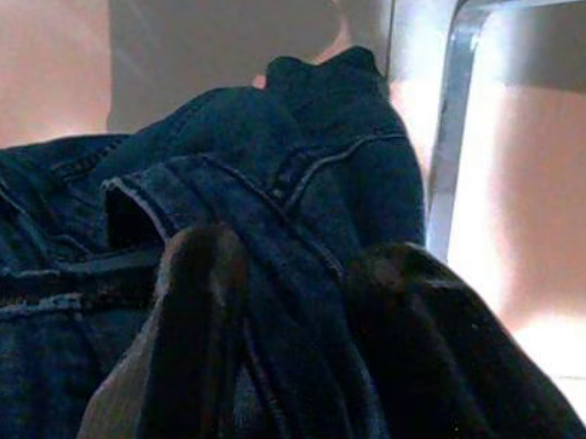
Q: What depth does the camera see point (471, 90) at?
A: 0.637 meters
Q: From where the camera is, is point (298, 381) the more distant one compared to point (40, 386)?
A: no
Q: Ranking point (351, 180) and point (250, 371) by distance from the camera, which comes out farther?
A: point (351, 180)
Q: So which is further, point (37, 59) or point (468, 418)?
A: point (37, 59)
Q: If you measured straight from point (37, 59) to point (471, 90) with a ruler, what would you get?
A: 0.467 meters
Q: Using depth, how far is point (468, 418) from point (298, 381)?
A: 0.036 meters
